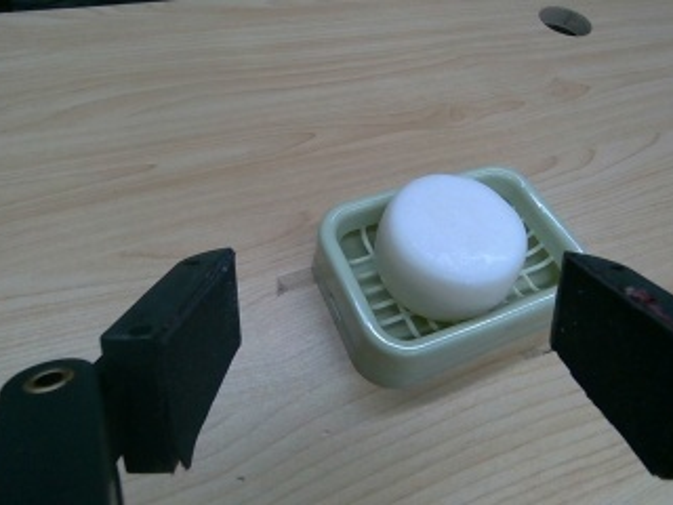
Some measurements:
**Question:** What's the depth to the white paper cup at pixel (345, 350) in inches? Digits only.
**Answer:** not visible

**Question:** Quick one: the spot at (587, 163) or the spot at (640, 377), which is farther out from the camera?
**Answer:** spot at (587, 163)

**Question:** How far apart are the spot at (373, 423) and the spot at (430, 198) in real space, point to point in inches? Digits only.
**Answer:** 4

